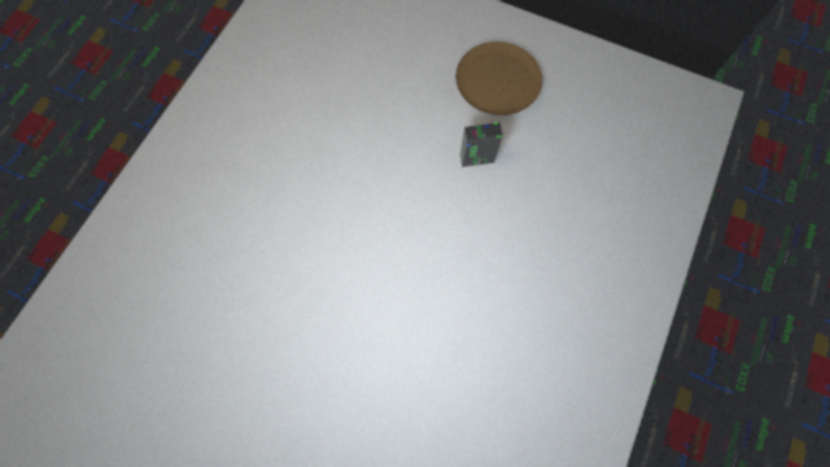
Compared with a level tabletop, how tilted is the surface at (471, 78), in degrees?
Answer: about 0 deg
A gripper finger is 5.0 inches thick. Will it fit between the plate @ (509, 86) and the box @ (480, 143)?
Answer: nope
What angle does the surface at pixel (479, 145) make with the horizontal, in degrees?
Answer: about 90 deg
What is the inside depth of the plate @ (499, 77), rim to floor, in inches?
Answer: about 0.5 inches
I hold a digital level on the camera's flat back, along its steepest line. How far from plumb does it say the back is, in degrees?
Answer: about 71 deg
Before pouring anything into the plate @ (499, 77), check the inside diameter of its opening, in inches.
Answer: about 7.9 inches
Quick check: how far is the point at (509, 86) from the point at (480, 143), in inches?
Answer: about 9.6 inches
